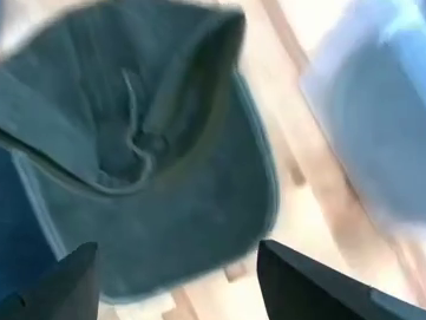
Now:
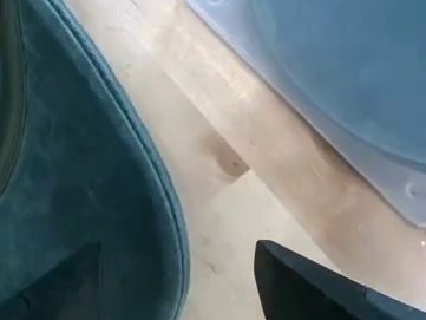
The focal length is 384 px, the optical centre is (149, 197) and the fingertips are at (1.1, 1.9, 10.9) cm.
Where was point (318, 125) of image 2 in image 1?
[347, 169]
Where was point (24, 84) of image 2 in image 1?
[221, 117]
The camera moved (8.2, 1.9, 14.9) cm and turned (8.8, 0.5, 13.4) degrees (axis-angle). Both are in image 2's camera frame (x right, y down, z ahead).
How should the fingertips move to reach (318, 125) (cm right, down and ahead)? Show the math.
In image 1: (347, 169)
Lens distortion: small
Corrected for the turn = (347, 169) rotated by (-8.8, -0.5, -13.4) degrees = (336, 183)
Shift in y = 183 - 125 = 58 px
Pixels from centre = 183 - 197 = -14 px
Depth = (focal length · move down - pixels from centre · move ahead) / shift = (384 · 1.9 - (-14) · 14.9) / 58 = (729.6 - (-208.6)) / 58 = 938.2 / 58 = 16.2 cm
Right of the camera = (x - centre x) · depth / focal length = (318 - 149) · 16.2 / 384 = 7.1 cm
Down from the camera = (y - centre y) · depth / focal length = (125 - 197) · 16.2 / 384 = -3.0 cm
Offset = (right, down, depth) - fingertips = (7.1, -3.0, 16.2) - (1.1, 1.9, 10.9) = (6.0, -4.9, 5.3) cm
Would closing now pinch that exact spot? no
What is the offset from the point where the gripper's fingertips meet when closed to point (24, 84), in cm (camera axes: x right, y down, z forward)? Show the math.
In image 1: (221, 117)
Lens distortion: small
Corrected for the turn = (221, 117) rotated by (-8.8, -0.5, -13.4) degrees = (203, 163)
Shift in x = 203 - 24 = 179 px
Pixels from centre = 203 - 149 = 54 px
Depth = (focal length · move right - pixels from centre · move ahead) / shift = (384 · 8.2 - 54 · 14.9) / 179 = (3148.8 - 804.6) / 179 = 2344.2 / 179 = 13.1 cm
Right of the camera = (x - centre x) · depth / focal length = (24 - 149) · 13.1 / 384 = -4.3 cm
Down from the camera = (y - centre y) · depth / focal length = (84 - 197) · 13.1 / 384 = -3.9 cm
Offset = (right, down, depth) - fingertips = (-4.3, -3.9, 13.1) - (1.1, 1.9, 10.9) = (-5.4, -5.8, 2.2) cm
Would closing now pinch that exact spot? no
